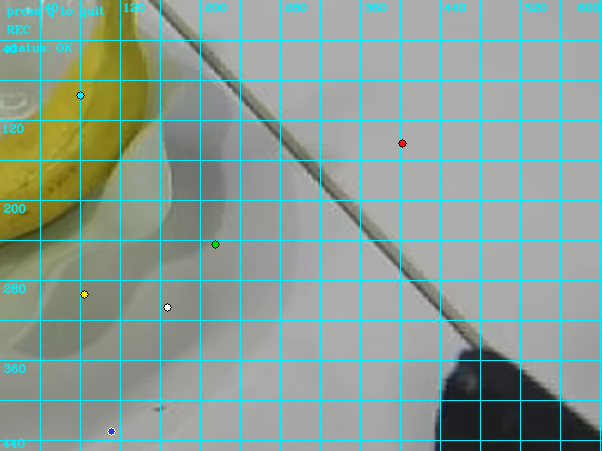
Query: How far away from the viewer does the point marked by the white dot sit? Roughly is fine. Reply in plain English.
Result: Roughly 446 mm.
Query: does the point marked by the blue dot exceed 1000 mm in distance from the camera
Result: no
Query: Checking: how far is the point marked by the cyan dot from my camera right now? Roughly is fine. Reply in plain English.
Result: Its depth is about 440 mm.
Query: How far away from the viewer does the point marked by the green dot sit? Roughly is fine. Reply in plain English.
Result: Maybe 465 mm.
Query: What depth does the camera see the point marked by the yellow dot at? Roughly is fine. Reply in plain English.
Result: Looks like 450 mm.
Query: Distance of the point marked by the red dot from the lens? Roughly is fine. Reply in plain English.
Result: Somewhere near 499 mm.
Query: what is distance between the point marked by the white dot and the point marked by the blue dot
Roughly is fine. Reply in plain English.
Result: About 57 mm, straight-line.
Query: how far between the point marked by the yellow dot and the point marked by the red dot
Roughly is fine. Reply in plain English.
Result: roughly 156 mm
